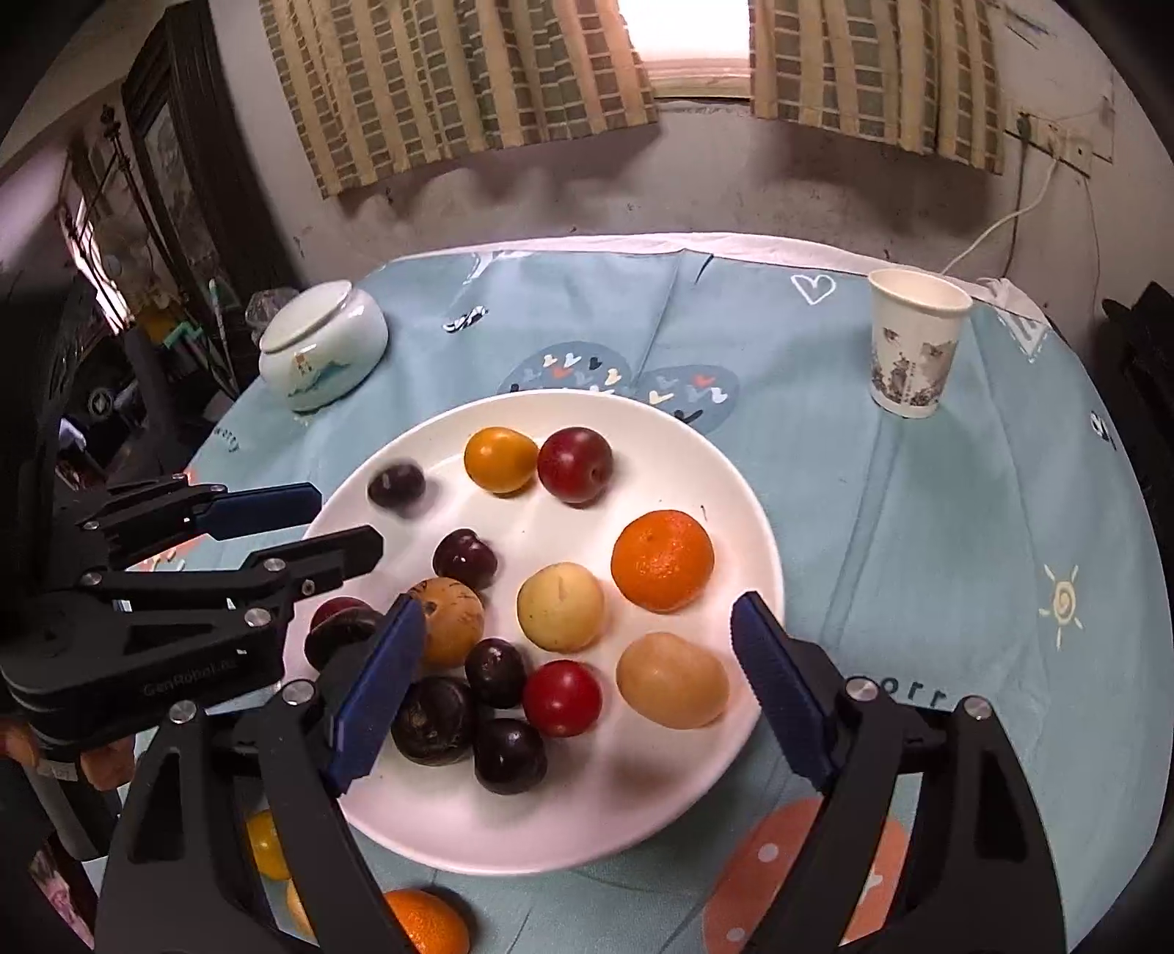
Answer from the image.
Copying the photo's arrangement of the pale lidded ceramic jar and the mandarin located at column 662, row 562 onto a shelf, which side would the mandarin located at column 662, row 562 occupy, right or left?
Right

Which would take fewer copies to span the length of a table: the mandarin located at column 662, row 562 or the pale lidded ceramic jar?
The pale lidded ceramic jar

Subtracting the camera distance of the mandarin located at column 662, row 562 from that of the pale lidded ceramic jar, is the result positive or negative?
Positive

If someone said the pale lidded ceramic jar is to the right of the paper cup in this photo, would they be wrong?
Yes

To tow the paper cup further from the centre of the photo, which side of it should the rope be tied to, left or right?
Right

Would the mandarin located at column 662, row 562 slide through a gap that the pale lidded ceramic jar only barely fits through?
Yes

